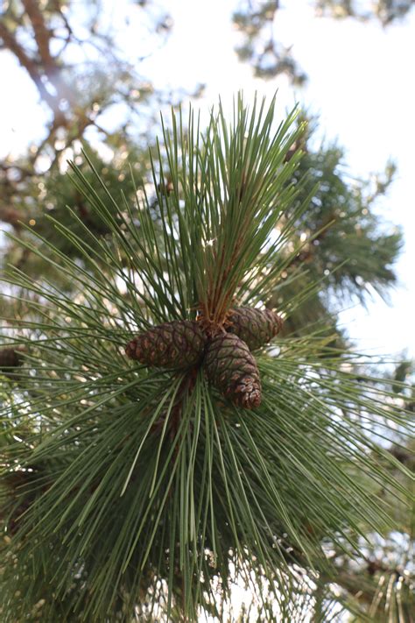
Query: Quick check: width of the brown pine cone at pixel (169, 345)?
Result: about 42 mm
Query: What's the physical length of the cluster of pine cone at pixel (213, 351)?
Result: about 132 mm
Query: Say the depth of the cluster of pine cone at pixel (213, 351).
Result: about 953 mm
